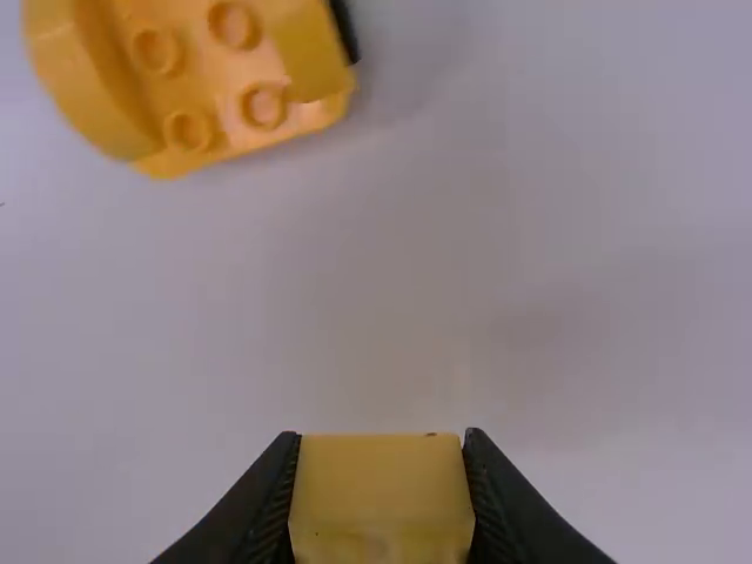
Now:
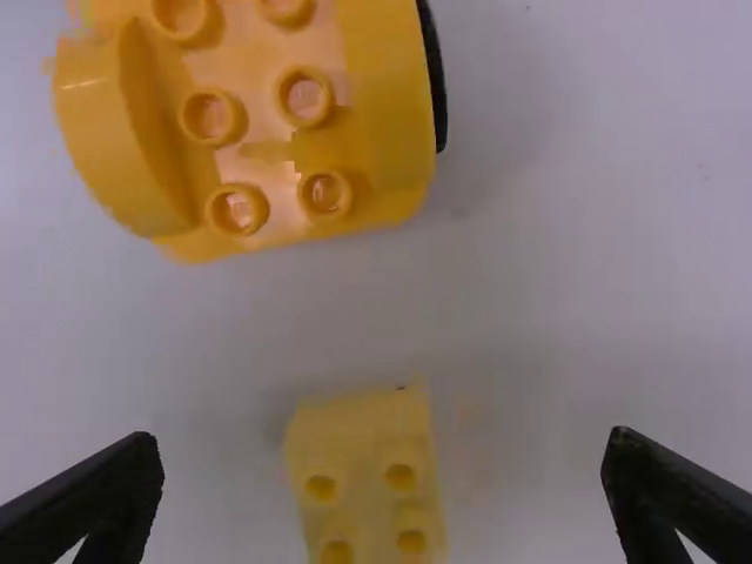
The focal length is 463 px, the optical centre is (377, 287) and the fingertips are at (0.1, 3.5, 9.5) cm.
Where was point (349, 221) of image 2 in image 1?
[285, 131]
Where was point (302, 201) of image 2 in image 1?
[243, 116]
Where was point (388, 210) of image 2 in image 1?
[318, 119]
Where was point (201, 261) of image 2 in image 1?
[170, 176]
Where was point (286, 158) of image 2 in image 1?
[225, 79]
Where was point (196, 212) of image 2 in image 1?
[159, 135]
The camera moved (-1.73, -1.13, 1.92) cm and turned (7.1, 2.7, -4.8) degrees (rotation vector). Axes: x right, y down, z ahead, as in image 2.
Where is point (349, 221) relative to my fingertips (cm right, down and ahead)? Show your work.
In image 1: (285, 131)
Lens distortion: small
With the camera's turn undone = (285, 131) rotated by (-7.1, -2.7, 4.8) degrees = (276, 184)
Disparity in x = 276 - 349 = -73 px
Pixels from centre = 276 - 377 = -101 px
Depth = (focal length * move right - pixels from centre * move ahead) / disparity = (463 * (-1.73) - (-101) * 1.92) / (-73) = (-800.99 - (-193.92)) / (-73) = -607.07 / (-73) = 8.3 cm
Right of the camera = (x - centre x) * depth / focal length = (349 - 377) * 8.3 / 463 = -0.5 cm
Down from the camera = (y - centre y) * depth / focal length = (221 - 287) * 8.3 / 463 = -1.2 cm
Offset = (right, down, depth) - fingertips = (-0.5, -1.2, 8.3) - (0.1, 3.5, 9.5) = (-0.6, -4.7, -1.2) cm
If I closed now, would that point be between the fingertips? no
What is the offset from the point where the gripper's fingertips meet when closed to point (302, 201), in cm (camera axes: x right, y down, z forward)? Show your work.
In image 1: (243, 116)
Lens distortion: small
With the camera's turn undone = (243, 116) rotated by (-7.1, -2.7, 4.8) degrees = (237, 166)
Disparity in x = 237 - 302 = -65 px
Pixels from centre = 237 - 377 = -140 px
Depth = (focal length * move right - pixels from centre * move ahead) / disparity = (463 * (-1.73) - (-140) * 1.92) / (-65) = (-800.99 - (-268.8)) / (-65) = -532.19 / (-65) = 8.2 cm
Right of the camera = (x - centre x) * depth / focal length = (302 - 377) * 8.2 / 463 = -1.3 cm
Down from the camera = (y - centre y) * depth / focal length = (201 - 287) * 8.2 / 463 = -1.5 cm
Offset = (right, down, depth) - fingertips = (-1.3, -1.5, 8.2) - (0.1, 3.5, 9.5) = (-1.4, -5.0, -1.3) cm
If I closed now, would that point be between the fingertips? no
